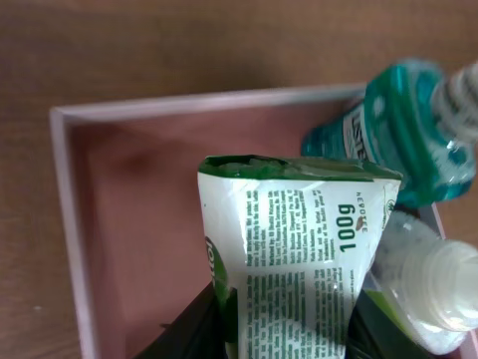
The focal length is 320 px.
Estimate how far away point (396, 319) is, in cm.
17.1
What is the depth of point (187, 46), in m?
0.269
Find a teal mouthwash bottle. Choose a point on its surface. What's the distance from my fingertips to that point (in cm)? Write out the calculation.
Where the fingertips would meet: pixel (282, 294), depth: about 9.5 cm
Teal mouthwash bottle: pixel (427, 114), depth: about 15.1 cm
Forward = object depth - fingertip depth = 15.1 - 9.5 = 5.6 cm
Right of the fingertips: about 6.7 cm
Down from the fingertips: about -6.5 cm
Total distance = sqrt(forward^2 + right^2 + down^2) = sqrt(5.6^2 + 6.7^2 + (-6.5)^2) = 10.9 cm
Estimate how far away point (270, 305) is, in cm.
6.7
